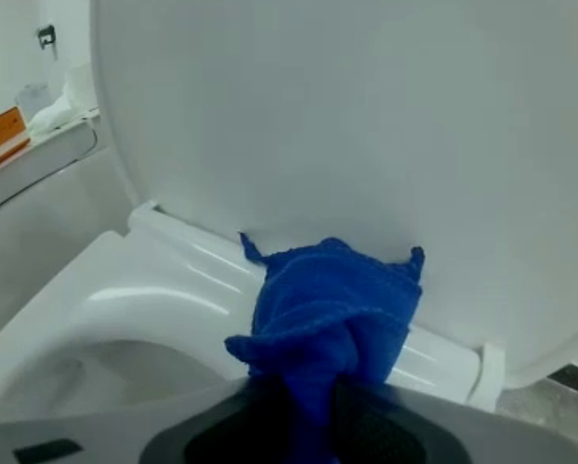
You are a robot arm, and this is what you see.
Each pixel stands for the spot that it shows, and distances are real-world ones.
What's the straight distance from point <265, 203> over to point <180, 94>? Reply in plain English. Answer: About 7.9 cm, straight-line.
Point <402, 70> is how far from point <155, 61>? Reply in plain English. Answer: ~13.5 cm
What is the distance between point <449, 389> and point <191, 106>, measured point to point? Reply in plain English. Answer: Around 20.3 cm, point to point.
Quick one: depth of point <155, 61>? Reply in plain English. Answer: Maybe 12.0 cm.
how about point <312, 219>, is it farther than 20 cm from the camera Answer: nope
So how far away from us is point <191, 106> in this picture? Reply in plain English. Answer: Its depth is about 12.3 cm.
